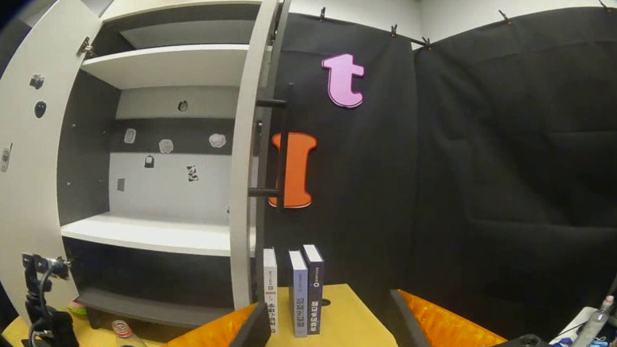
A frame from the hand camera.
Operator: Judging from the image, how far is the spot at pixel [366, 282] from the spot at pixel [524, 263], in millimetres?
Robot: 711
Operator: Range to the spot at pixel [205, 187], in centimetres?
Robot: 75.8
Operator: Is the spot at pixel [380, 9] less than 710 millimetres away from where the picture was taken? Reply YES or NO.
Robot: NO.
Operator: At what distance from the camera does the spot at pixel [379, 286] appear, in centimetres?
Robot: 105.8
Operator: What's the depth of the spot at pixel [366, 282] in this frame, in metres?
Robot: 1.047
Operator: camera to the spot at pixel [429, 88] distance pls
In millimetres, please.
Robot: 1126
